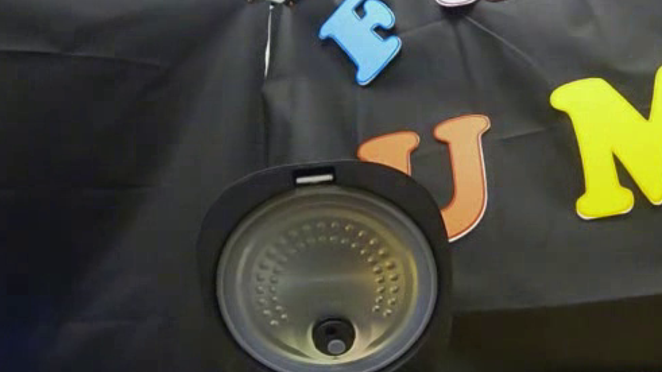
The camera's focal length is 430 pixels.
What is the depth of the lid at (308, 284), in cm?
35.2
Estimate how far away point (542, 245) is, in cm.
70.7
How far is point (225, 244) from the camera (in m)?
0.326
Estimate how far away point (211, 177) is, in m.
1.013
